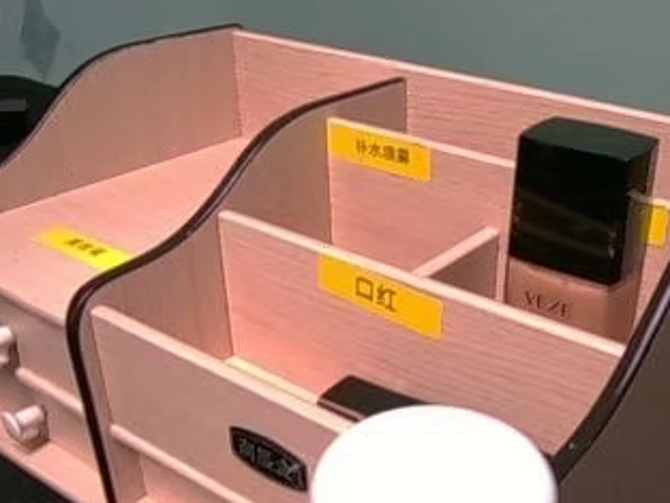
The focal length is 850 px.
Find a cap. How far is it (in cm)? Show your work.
Position in the image: (579, 170)
Opposite edges: (566, 273), (591, 123)
Size in pixels = √((591 − 566)² + (273 − 123)²) = 152 px
Physical size ≈ 4.6 cm
Distance from the camera = focal length × physical size / size in pixels = 850 × 4.6 / 152 = 25.7 cm
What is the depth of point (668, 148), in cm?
31.0
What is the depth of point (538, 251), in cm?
26.3
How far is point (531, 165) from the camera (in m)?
0.252
